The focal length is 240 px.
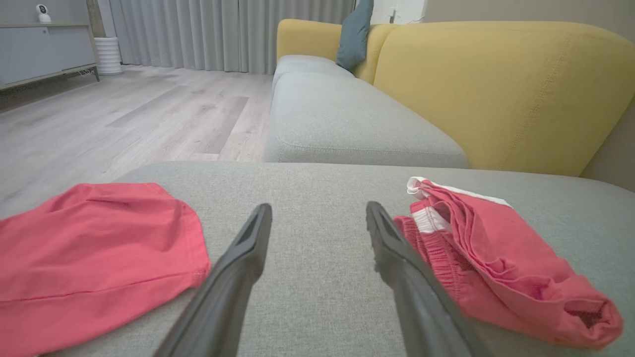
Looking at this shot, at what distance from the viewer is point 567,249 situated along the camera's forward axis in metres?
0.280

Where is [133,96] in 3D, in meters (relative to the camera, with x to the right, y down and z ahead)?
(-1.516, -0.763, 1.937)

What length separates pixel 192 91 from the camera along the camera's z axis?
2250mm

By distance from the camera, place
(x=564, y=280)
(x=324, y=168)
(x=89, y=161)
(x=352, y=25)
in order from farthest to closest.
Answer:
1. (x=352, y=25)
2. (x=89, y=161)
3. (x=324, y=168)
4. (x=564, y=280)

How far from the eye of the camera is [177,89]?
2288 mm

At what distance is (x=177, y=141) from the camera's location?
4.321ft

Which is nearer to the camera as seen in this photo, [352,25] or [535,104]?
[535,104]

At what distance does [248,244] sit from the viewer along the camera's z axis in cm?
7.8

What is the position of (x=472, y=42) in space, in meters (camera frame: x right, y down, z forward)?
(0.487, -0.465, 0.740)

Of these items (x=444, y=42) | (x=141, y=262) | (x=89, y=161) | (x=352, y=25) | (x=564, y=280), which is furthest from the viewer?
(x=352, y=25)

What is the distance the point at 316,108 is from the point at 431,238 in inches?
25.13

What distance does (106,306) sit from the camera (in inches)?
6.85

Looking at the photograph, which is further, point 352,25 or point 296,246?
point 352,25

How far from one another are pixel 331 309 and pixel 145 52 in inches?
165.70

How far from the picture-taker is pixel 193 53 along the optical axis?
3.207 meters

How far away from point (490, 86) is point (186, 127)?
1540mm

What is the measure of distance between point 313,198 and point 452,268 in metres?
0.187

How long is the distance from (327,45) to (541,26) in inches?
89.26

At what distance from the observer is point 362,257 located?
24.6 cm

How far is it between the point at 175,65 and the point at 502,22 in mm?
3793

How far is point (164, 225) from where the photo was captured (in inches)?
9.49

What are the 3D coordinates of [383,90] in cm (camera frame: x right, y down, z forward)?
(37.4, -56.2, 137.2)

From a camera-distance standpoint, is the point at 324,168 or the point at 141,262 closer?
the point at 141,262
